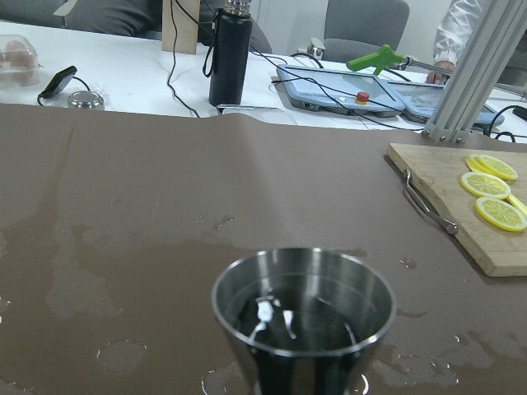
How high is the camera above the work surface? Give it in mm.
The camera is at 250mm.
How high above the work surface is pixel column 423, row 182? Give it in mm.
Its height is 15mm.
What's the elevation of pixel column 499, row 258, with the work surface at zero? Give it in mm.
It's 17mm up.
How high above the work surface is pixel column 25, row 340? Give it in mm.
It's 0mm up.
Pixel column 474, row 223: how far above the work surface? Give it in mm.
It's 16mm up.
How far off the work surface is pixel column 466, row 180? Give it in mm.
Its height is 22mm.
